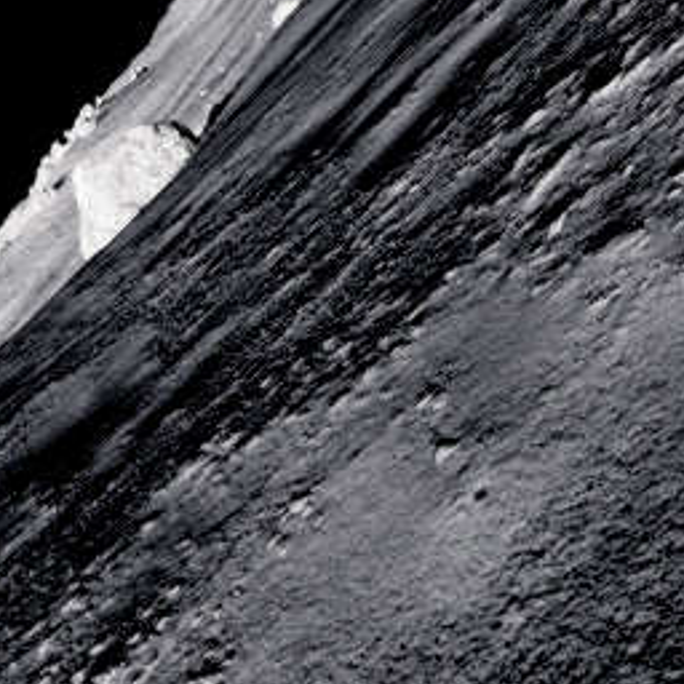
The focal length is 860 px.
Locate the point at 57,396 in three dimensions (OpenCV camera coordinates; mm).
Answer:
(-1910, 343, 5596)

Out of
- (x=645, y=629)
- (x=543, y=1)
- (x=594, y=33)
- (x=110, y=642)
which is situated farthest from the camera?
(x=543, y=1)

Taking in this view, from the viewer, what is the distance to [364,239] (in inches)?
117

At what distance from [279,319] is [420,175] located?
2.35 feet

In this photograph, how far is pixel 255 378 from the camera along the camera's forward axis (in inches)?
108

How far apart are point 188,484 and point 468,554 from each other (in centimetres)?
126

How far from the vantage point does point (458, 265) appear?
2145 millimetres

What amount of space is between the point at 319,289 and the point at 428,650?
1856 mm

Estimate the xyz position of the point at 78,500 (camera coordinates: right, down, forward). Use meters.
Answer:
(-1.01, 0.59, 3.25)

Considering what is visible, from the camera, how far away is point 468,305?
1.91 meters

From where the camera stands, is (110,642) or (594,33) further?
(594,33)

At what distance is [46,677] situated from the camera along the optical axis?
210cm

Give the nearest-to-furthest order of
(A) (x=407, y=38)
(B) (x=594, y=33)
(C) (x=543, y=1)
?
(B) (x=594, y=33), (C) (x=543, y=1), (A) (x=407, y=38)

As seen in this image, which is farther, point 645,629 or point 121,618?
point 121,618

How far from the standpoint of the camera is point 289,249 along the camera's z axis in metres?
3.82

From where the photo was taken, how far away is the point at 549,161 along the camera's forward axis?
7.10ft

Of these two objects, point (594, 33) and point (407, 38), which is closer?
point (594, 33)

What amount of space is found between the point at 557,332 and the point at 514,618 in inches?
21.6

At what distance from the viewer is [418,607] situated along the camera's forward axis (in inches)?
51.5

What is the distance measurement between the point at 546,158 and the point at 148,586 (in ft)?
4.67

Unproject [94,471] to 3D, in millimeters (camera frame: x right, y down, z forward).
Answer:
(-1005, 503, 3431)

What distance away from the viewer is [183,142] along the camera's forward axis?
2958 centimetres

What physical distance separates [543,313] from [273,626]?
73cm
